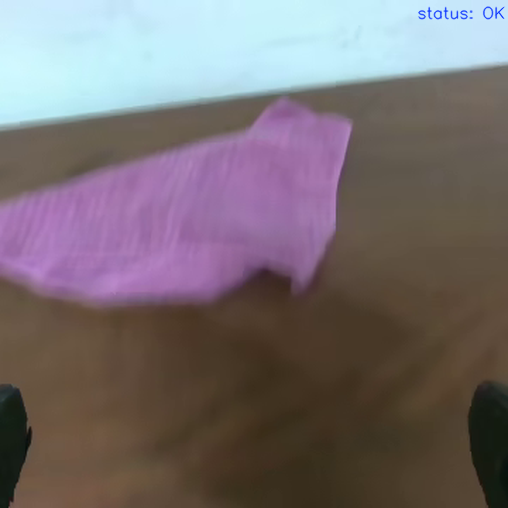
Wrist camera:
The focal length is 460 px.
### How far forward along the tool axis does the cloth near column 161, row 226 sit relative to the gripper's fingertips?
233 millimetres

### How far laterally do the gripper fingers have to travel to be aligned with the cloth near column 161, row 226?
Left: 59 millimetres

